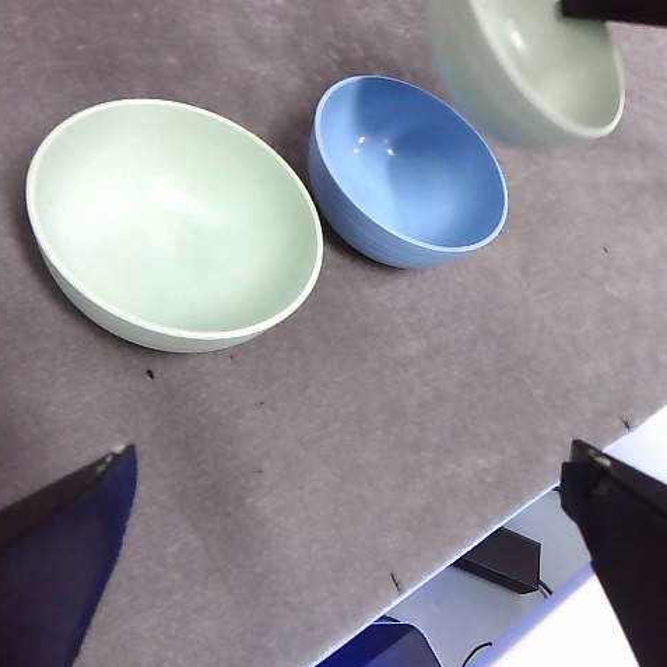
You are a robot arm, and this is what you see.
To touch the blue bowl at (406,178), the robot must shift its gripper 3.7cm to the right, 1.8cm up and 36.4cm forward.
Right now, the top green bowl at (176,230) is 26.8cm from the gripper tips.
